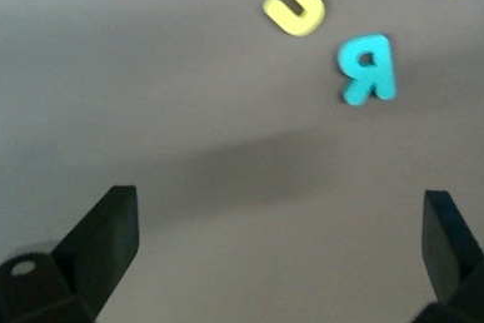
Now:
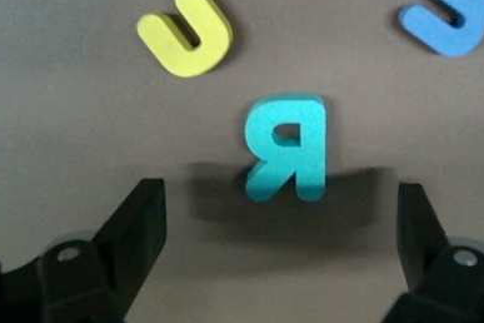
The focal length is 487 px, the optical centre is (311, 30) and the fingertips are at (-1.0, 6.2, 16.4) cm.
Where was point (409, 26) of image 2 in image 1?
out of view
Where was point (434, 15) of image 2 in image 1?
out of view
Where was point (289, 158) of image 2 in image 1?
[369, 74]
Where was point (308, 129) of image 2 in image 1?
[378, 54]
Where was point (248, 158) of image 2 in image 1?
[344, 78]
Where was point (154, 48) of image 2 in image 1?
[277, 19]
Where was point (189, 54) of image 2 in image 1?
[300, 19]
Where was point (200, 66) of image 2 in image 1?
[308, 27]
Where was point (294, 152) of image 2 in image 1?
[372, 69]
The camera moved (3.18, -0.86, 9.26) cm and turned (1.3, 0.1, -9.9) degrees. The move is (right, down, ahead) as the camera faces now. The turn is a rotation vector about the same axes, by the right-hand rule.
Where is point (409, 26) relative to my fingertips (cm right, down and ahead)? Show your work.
In image 1: out of view, so can't triangulate
Estimated depth ≈ 14.8 cm
Right of the camera = (x - centre x) · depth / focal length = (409 - 311) · 14.8 / 487 = 3.0 cm
Down from the camera = (y - centre y) · depth / focal length = (26 - 30) · 14.8 / 487 = -0.1 cm
From the fingertips = (right, down, depth) - fingertips = (3.0, -0.1, 14.8) - (-1.0, 6.2, 16.4) = (4.0, -6.3, -1.6) cm
Between the fingers? no
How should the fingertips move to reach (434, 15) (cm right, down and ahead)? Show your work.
In image 1: out of view, so can't triangulate
Estimated depth ≈ 14.8 cm
Right of the camera = (x - centre x) · depth / focal length = (434 - 311) · 14.8 / 487 = 3.7 cm
Down from the camera = (y - centre y) · depth / focal length = (15 - 30) · 14.8 / 487 = -0.5 cm
From the fingertips = (right, down, depth) - fingertips = (3.7, -0.5, 14.8) - (-1.0, 6.2, 16.4) = (4.7, -6.7, -1.6) cm
Between the fingers? no
